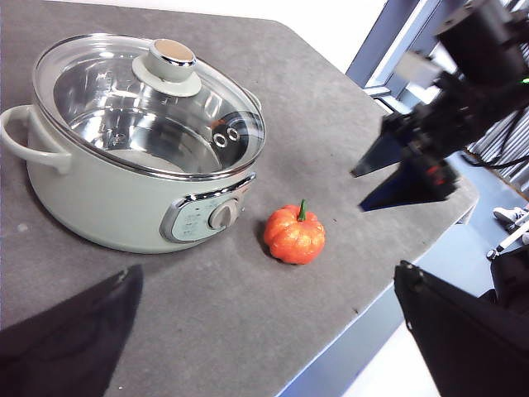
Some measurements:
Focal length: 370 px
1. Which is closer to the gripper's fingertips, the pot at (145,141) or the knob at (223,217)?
The knob.
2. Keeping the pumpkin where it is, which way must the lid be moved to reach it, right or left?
Right.
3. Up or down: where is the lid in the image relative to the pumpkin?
Up.
